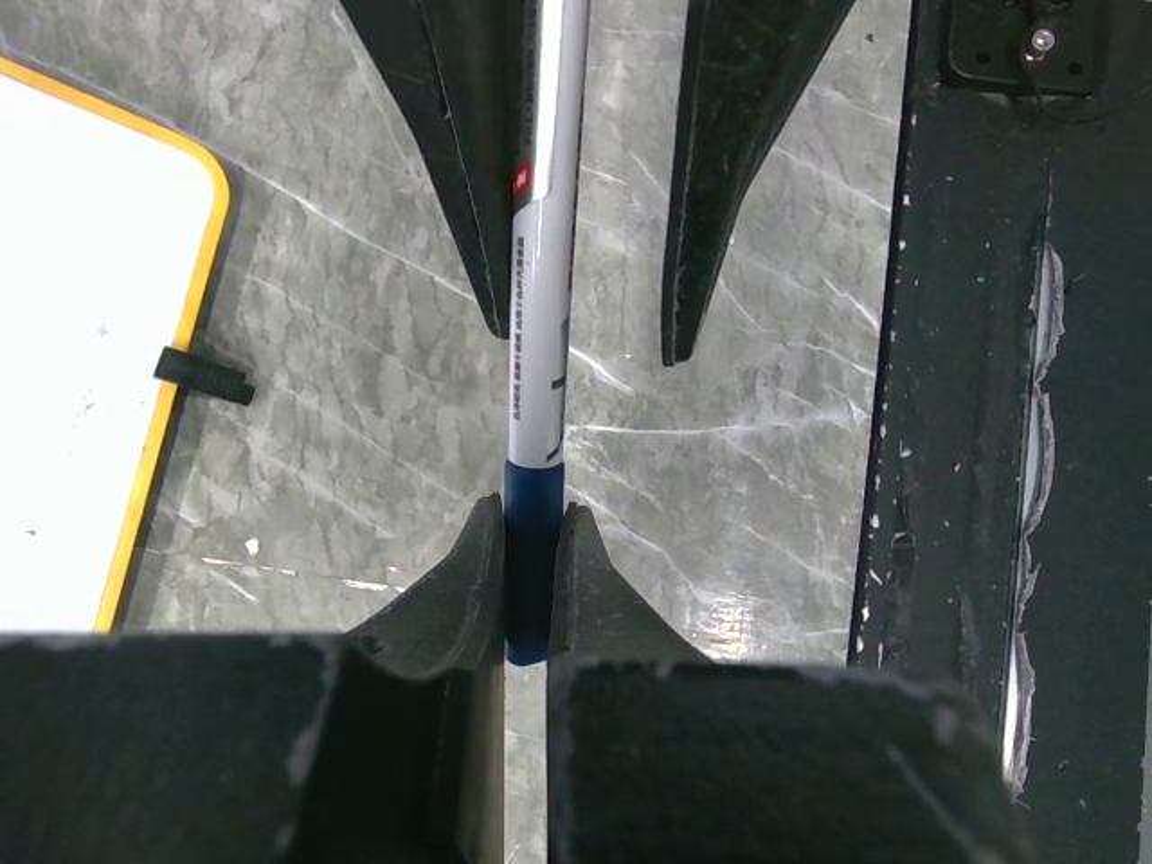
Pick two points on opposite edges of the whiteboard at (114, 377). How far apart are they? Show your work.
Real size ≈ 19.6 cm
Opposite edges: (114, 107), (114, 616)
Size in the image = 616 - 107 = 509 px
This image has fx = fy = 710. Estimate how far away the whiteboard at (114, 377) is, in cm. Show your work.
Distance = focal length × real size / size in the image = 710 × 19.6 / 509 = 27.3 cm
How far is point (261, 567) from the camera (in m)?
0.298
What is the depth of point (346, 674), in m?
0.037
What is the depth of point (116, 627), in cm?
29.4
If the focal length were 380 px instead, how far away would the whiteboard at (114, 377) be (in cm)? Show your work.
Distance = focal length × real size / size in the image = 380 × 19.6 / 509 = 14.6 cm
